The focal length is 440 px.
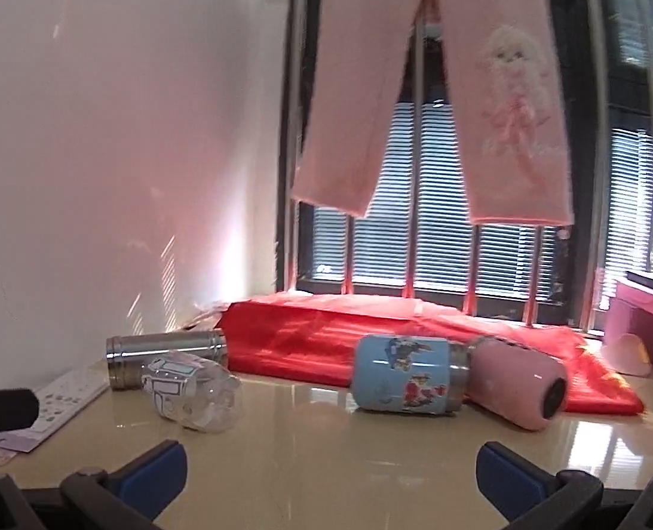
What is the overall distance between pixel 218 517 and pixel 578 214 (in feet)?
2.82

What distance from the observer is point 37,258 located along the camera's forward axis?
45.7 cm

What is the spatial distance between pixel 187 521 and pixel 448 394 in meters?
0.27

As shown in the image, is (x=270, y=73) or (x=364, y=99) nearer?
(x=364, y=99)

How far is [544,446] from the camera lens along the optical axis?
14.33 inches

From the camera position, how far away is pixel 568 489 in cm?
7.2

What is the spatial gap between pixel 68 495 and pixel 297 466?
292mm

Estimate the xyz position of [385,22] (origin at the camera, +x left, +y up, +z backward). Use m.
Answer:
(-0.111, 0.482, -0.775)

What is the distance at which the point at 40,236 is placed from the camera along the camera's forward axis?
460 millimetres

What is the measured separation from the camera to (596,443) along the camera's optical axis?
36.1cm

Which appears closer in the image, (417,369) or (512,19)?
(417,369)

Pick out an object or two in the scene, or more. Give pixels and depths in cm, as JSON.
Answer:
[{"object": "sticker sheet", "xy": [51, 408], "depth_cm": 39.2}]

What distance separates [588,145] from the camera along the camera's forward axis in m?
0.77

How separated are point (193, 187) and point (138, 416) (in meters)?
0.50

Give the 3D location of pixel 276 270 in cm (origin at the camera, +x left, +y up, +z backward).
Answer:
(11.8, -1.1, -104.8)

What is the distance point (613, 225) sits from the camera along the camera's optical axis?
2.630 ft

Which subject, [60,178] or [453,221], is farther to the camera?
[453,221]

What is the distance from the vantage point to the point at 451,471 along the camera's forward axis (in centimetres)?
32.5
